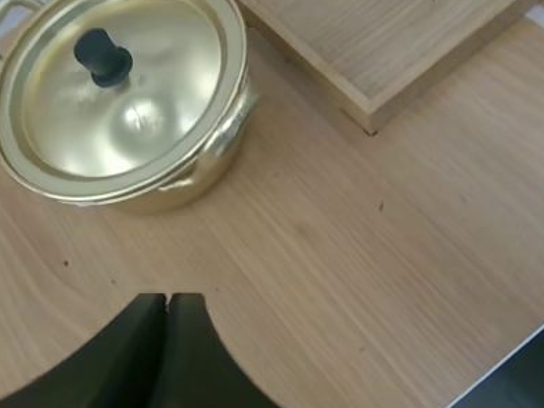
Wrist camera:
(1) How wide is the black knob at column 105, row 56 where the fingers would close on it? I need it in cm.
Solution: Something like 1.9 cm.
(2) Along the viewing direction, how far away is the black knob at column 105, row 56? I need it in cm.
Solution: It's roughly 26.9 cm from the lens.
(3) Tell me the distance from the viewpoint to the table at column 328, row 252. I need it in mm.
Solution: It's about 294 mm away.
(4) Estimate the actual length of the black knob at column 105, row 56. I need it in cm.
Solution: Roughly 3.0 cm.
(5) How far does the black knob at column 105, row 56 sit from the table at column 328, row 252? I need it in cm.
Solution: Looks like 15.6 cm.
